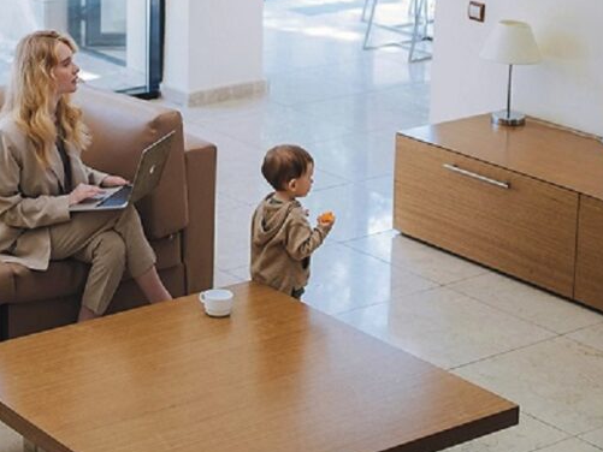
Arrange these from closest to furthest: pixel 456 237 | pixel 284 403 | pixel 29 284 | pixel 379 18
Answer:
1. pixel 284 403
2. pixel 29 284
3. pixel 456 237
4. pixel 379 18

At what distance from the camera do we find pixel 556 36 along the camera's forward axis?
696 centimetres

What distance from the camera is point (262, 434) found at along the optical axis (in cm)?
437

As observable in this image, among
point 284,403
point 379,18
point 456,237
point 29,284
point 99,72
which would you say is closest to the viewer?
point 284,403

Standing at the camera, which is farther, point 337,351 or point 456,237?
point 456,237

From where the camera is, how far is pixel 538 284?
255 inches

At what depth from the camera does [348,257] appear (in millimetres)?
6788

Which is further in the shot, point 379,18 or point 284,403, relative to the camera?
point 379,18

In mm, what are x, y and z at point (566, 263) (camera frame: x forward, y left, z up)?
(6325, -1025, -147)

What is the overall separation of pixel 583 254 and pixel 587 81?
96 centimetres

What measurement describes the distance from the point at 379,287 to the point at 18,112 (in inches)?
68.5

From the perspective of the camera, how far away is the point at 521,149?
6.70 metres

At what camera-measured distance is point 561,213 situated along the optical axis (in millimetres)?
6279

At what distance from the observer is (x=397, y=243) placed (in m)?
6.97

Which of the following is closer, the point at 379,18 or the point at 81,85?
the point at 81,85

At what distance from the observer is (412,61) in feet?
33.1

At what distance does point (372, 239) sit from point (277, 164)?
194 centimetres

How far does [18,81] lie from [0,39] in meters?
3.08

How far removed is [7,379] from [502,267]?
255 cm

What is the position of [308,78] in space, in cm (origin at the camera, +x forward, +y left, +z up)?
(960, -4, 87)

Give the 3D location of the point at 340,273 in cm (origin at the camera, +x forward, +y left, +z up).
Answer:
(661, -16, -19)

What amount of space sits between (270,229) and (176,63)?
3922 millimetres

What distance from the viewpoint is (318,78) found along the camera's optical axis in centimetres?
961
